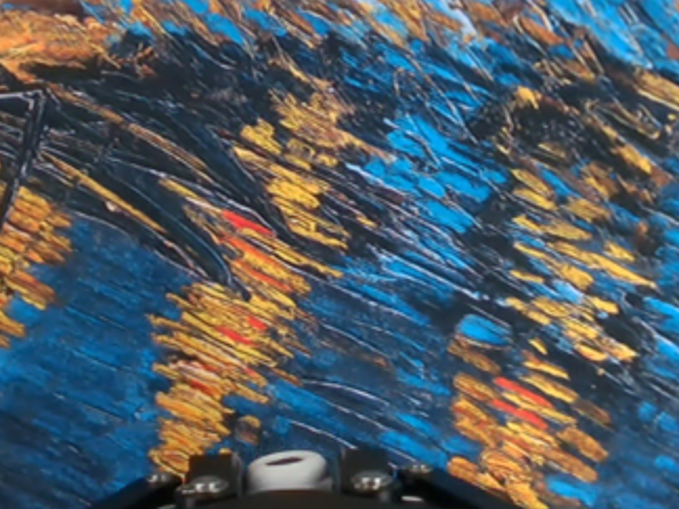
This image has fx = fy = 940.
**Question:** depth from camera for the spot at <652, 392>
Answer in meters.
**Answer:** Close to 0.456 meters.

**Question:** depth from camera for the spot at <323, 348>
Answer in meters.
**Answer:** Close to 0.452 meters.

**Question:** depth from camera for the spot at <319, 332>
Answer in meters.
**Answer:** Close to 0.453 meters.

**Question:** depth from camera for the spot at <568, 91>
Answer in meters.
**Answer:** Close to 0.458 meters.

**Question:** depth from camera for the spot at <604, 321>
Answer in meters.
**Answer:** Close to 0.456 meters.

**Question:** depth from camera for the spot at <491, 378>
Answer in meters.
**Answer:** Close to 0.454 meters.

